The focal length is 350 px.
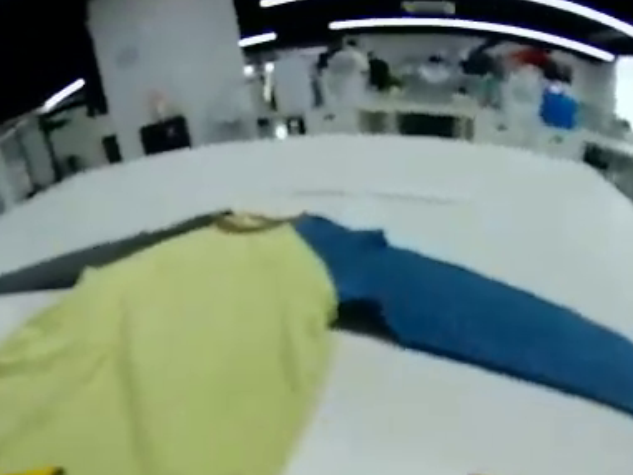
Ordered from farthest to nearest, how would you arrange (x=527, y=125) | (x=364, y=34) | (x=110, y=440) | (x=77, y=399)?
(x=364, y=34)
(x=527, y=125)
(x=77, y=399)
(x=110, y=440)

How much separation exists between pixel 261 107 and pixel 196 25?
108.5 centimetres

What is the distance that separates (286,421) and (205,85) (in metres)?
3.188

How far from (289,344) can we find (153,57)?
124.40 inches

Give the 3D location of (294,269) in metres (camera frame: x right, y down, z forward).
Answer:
(-0.020, 0.031, 0.331)

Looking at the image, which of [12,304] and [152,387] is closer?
[152,387]

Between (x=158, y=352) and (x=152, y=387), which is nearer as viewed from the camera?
(x=152, y=387)

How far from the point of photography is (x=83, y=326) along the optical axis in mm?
280

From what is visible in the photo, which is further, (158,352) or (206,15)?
(206,15)

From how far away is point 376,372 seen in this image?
216 mm

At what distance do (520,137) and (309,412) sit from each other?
7.851 feet

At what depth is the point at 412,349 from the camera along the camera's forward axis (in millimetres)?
233

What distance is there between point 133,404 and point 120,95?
337.9 centimetres

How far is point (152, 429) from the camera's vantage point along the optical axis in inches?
6.84

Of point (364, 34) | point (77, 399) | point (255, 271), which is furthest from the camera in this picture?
point (364, 34)

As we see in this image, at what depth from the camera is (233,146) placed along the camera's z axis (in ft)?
3.831

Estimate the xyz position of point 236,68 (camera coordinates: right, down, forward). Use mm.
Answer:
(-717, -1753, 3199)

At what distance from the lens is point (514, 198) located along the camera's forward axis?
1.677 ft

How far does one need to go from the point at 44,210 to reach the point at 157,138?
72.23 inches

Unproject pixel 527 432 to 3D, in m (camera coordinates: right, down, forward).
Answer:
(0.133, 0.104, 0.157)

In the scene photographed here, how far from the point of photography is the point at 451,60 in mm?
5243

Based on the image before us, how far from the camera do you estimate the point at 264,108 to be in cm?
271.2

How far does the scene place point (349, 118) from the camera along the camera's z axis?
7.867 ft
